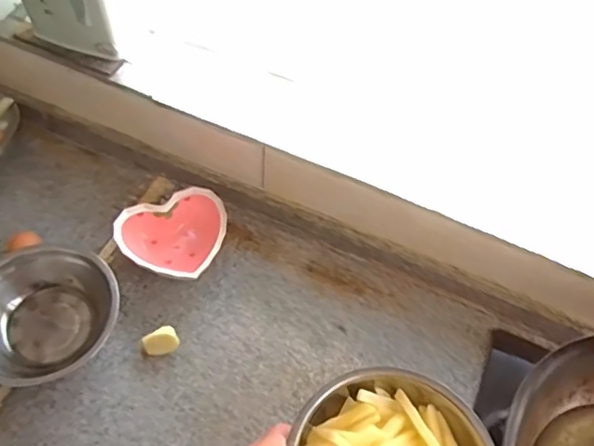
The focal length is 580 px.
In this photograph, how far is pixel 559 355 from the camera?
0.610 metres

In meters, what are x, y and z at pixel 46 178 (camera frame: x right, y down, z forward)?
(-0.377, -0.067, 0.876)

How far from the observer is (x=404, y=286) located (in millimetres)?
804

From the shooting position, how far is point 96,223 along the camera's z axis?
83.6 centimetres

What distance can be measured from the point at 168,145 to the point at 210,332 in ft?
1.251

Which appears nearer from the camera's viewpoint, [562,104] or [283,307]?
[562,104]

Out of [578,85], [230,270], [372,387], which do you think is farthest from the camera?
[230,270]

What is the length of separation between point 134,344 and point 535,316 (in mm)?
531

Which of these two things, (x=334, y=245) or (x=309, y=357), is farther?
(x=334, y=245)

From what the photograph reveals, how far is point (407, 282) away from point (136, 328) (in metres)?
0.371

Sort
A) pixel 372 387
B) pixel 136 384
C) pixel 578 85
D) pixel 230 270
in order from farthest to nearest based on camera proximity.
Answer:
pixel 230 270 → pixel 136 384 → pixel 578 85 → pixel 372 387

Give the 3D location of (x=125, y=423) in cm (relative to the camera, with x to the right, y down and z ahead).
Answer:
(-20.5, 23.9, 69.6)

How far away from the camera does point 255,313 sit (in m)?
0.781

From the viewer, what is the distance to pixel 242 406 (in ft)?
2.354

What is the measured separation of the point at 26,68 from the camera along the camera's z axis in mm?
901

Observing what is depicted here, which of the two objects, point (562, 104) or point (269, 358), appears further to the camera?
point (269, 358)

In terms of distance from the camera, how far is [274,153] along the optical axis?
0.767m

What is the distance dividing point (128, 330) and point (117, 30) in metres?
0.394

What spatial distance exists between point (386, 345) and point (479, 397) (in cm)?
13.2

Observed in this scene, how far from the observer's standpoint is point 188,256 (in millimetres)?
820

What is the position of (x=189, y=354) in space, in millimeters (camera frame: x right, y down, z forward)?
(-138, 169, 749)

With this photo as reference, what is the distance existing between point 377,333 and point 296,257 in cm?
15.5

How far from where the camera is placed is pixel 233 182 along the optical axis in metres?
0.857
